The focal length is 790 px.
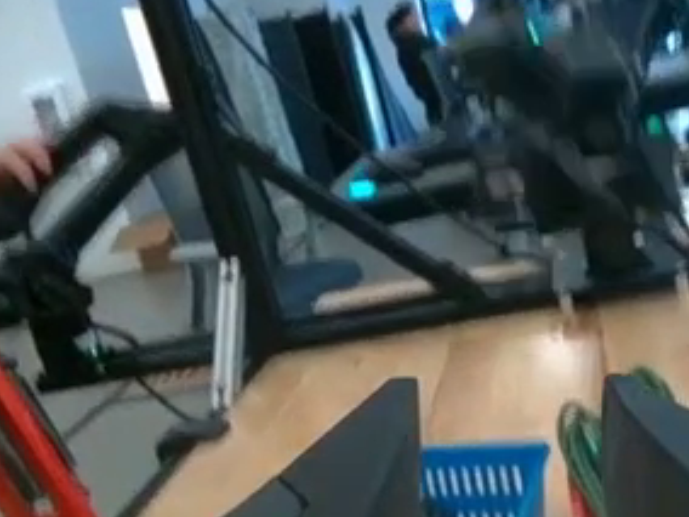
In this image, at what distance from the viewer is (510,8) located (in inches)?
23.35

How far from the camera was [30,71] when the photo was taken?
16.428 ft

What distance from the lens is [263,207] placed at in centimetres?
81.2

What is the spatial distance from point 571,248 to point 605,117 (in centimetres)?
28.0

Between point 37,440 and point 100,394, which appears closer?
point 37,440

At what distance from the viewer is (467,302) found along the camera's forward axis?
0.76 meters

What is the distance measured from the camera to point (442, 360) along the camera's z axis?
686mm

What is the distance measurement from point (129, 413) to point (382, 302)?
10.67 inches

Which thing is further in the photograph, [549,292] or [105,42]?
[105,42]

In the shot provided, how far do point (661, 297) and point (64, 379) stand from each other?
0.63 meters

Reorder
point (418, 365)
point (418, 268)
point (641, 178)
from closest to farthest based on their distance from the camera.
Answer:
point (641, 178), point (418, 365), point (418, 268)

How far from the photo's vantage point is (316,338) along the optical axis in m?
0.81

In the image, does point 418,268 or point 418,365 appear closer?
point 418,365

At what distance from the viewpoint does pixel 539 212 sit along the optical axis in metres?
0.55

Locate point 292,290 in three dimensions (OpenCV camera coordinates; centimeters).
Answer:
(-5.5, 3.5, 88.6)

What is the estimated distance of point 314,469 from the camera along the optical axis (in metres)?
0.07

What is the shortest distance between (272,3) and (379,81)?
2.699 ft

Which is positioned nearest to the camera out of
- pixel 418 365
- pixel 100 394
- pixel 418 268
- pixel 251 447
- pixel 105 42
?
pixel 251 447

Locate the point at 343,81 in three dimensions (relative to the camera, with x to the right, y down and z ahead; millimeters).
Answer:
(8, -1088, 4898)

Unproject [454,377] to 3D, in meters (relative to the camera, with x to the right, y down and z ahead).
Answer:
(0.093, 0.099, 0.644)

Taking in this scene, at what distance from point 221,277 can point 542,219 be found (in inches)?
14.02

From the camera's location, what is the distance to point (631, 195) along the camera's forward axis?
56.0 centimetres

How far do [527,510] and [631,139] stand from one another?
319mm
